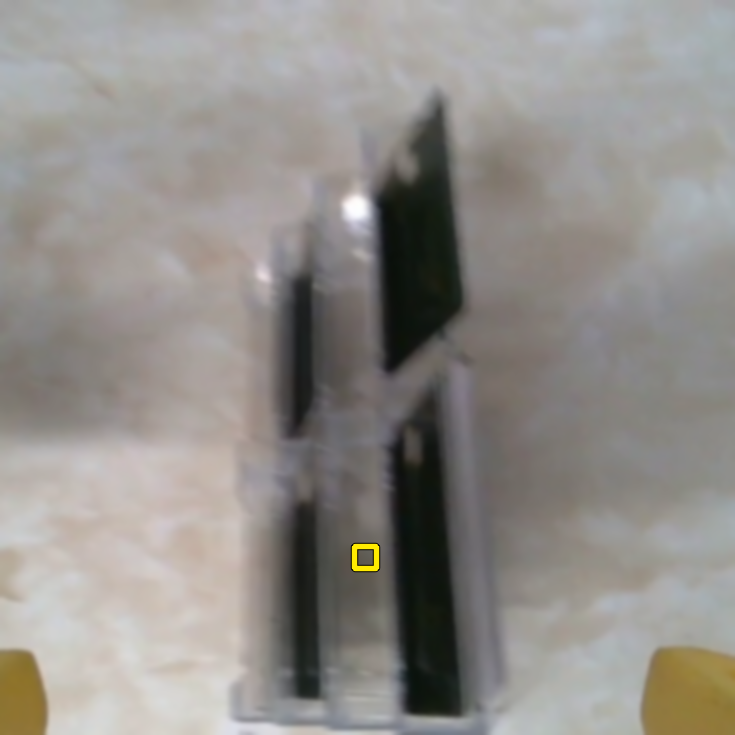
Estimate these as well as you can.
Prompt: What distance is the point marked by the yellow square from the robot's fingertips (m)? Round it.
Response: 0.20

